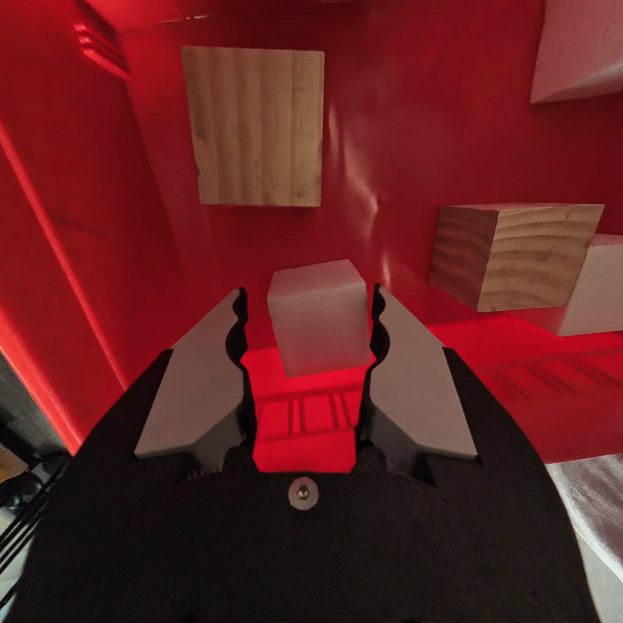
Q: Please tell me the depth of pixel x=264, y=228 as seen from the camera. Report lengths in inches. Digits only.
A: 6.1
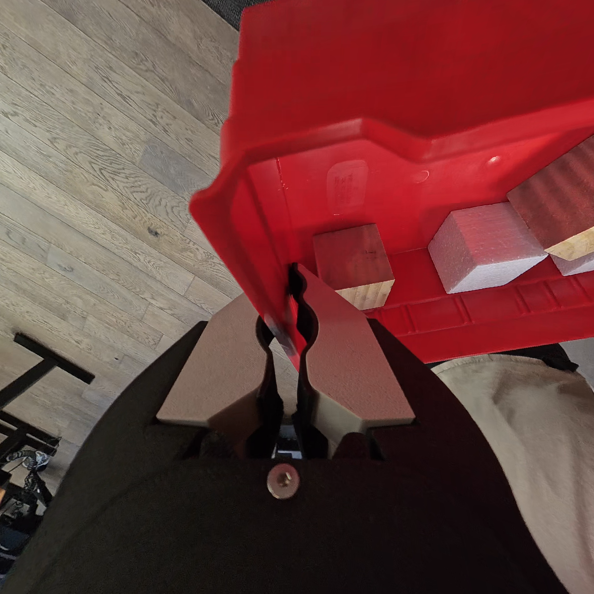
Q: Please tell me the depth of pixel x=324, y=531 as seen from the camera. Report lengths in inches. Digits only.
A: 1.8
